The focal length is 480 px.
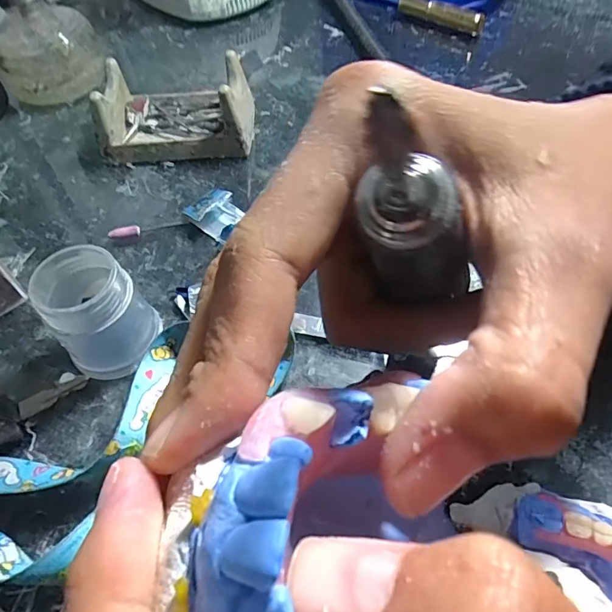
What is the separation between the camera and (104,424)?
213 mm

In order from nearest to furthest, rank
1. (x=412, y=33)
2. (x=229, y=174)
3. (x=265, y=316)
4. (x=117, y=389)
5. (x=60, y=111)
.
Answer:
(x=265, y=316), (x=117, y=389), (x=229, y=174), (x=60, y=111), (x=412, y=33)

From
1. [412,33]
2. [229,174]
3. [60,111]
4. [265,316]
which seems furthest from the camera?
[412,33]

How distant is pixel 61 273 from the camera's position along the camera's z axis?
0.214 meters

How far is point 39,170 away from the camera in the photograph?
1.054 ft

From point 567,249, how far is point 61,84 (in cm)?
39.4

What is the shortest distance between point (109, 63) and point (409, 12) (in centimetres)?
25.6

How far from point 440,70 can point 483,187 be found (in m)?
0.324

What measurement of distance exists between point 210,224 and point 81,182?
10.2 centimetres

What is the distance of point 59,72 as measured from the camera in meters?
0.357

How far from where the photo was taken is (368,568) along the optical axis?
0.061 meters

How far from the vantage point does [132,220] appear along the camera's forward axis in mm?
290

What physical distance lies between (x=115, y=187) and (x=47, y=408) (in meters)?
0.151

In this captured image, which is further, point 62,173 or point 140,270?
point 62,173

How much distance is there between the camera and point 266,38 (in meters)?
0.428

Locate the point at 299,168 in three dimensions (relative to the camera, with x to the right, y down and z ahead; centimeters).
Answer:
(-0.1, -2.6, 8.9)

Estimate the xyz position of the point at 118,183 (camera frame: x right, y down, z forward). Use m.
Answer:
(-0.121, -0.079, 0.307)

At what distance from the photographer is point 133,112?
32.6cm

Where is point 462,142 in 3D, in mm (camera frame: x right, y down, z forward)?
(31, -33, 94)

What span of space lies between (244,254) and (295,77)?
0.331 metres

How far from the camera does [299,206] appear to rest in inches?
3.36

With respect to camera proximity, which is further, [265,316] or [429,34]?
[429,34]

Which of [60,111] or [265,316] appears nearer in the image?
[265,316]
